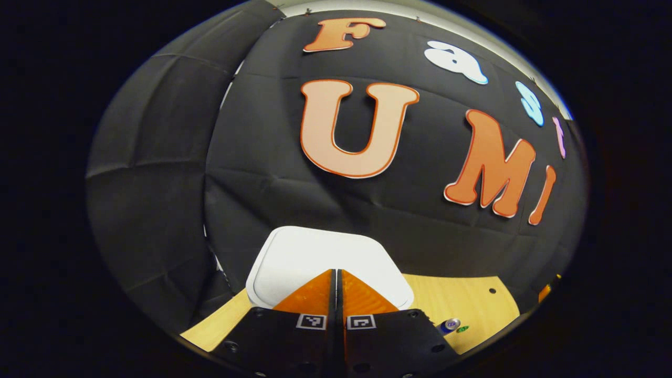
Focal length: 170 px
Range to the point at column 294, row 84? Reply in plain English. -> The distance from the camera to the point at column 294, row 84 is 46.6 cm.
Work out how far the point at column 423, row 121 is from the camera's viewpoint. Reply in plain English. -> From where the picture was taken, the point at column 423, row 121 is about 38.4 cm away.
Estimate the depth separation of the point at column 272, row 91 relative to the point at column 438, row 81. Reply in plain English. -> Subtracting the depth of the point at column 438, row 81 from that of the point at column 272, row 91 gives 13.5 cm.
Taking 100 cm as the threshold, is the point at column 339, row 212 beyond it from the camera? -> no
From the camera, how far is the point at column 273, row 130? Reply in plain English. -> Judging by eye, the point at column 273, row 130 is 50.5 cm from the camera.
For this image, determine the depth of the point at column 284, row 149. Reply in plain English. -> From where the picture was taken, the point at column 284, row 149 is about 52.5 cm away.
